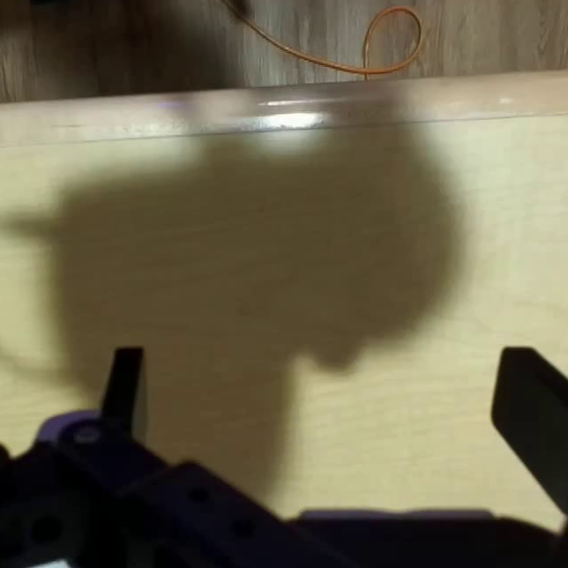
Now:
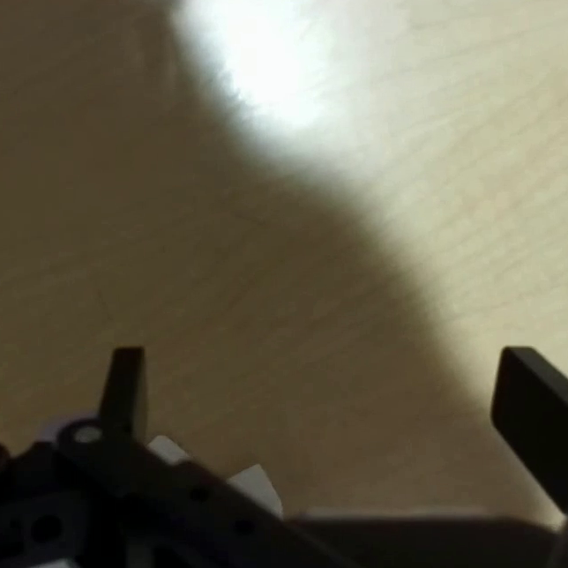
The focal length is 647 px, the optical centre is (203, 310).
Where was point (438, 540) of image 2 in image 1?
on the gripper
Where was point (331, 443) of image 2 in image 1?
hidden
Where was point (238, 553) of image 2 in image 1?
on the gripper
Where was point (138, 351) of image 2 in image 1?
on the gripper
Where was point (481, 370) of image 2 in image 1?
hidden
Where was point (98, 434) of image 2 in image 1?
on the gripper
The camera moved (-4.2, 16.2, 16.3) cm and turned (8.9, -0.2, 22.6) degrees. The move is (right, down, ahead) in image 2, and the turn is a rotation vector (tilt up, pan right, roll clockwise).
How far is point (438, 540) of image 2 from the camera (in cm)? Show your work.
In image 1: it moves with the camera, so can't triangulate
Estimated depth ≈ 9.2 cm
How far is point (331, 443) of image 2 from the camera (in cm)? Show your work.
In image 1: hidden, so can't triangulate
Estimated depth ≈ 26.4 cm
